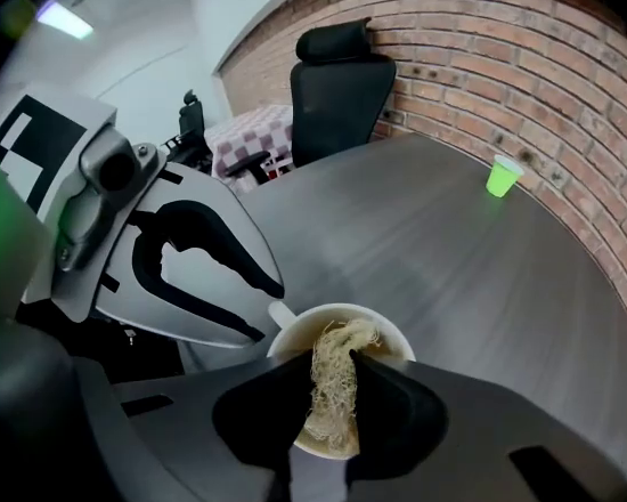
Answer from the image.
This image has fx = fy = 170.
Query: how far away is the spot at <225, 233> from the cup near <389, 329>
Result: 5.0 inches
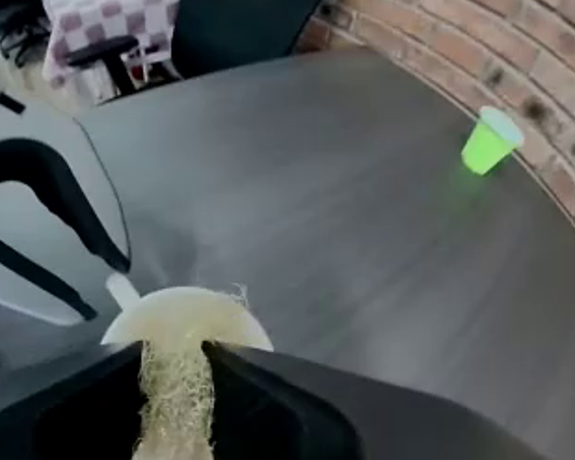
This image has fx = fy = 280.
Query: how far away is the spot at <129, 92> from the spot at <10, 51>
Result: 92.3 inches
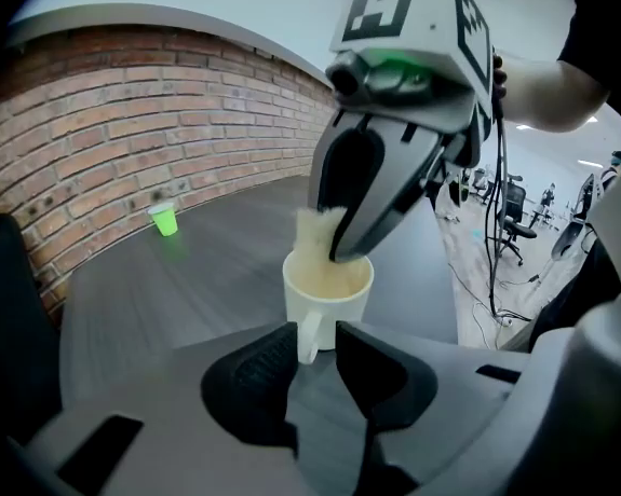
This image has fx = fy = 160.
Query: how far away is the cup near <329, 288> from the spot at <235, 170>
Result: 30.5 inches
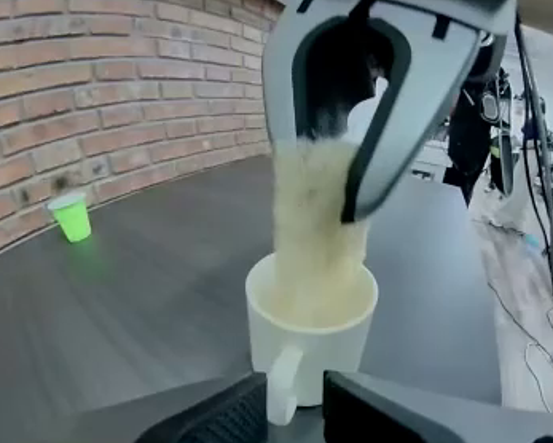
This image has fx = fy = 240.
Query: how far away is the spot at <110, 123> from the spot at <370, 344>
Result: 29.8 inches
